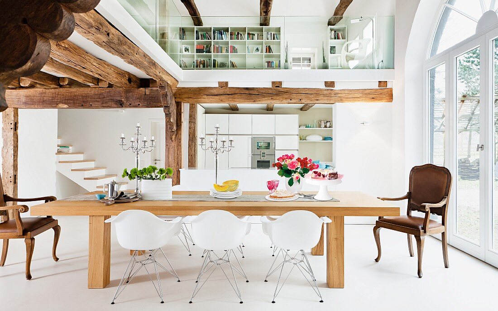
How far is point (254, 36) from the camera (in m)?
5.402
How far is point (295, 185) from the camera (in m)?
3.146
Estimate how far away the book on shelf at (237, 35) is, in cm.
543.0
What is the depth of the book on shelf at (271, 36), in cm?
539.8
